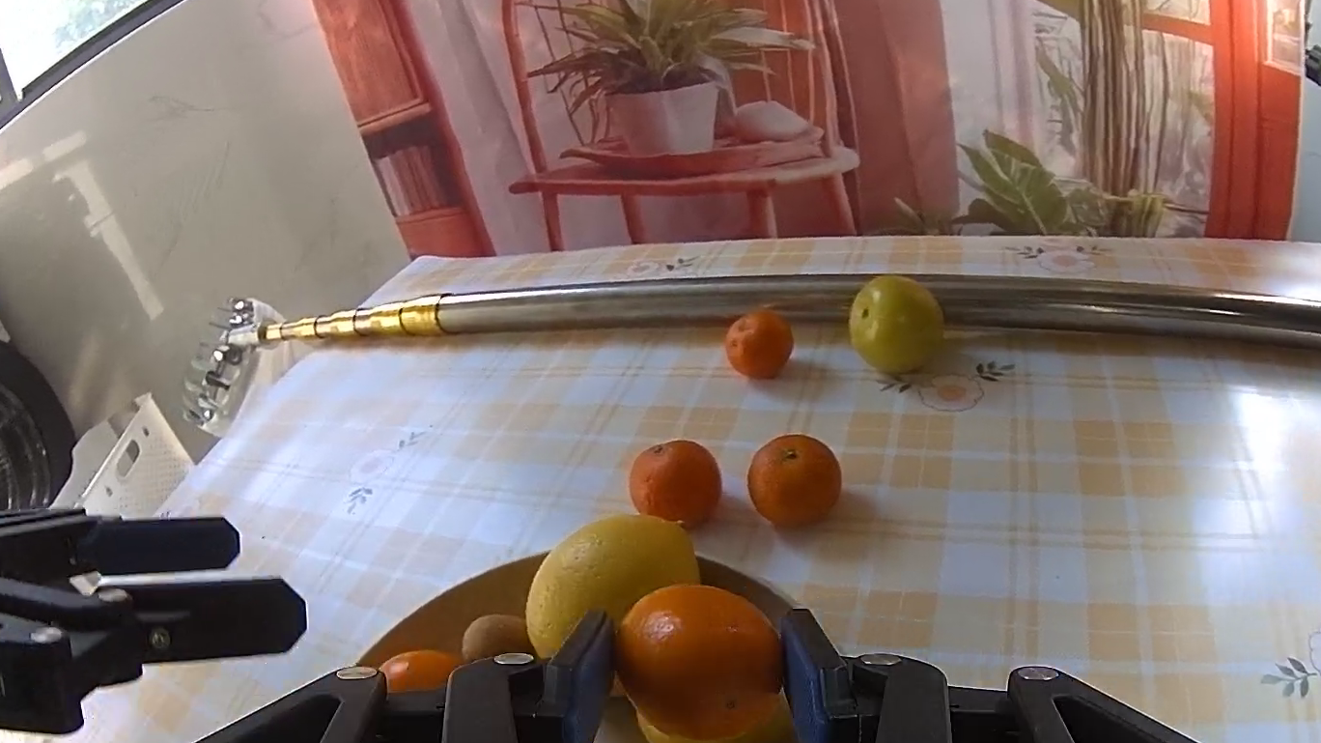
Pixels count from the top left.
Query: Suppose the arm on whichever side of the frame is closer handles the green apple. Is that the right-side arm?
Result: yes
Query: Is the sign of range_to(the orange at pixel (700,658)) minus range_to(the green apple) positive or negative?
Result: negative
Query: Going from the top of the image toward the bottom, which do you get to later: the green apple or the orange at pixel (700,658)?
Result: the orange
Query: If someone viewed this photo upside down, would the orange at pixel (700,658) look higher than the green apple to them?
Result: yes
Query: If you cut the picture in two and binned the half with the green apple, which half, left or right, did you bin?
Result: right
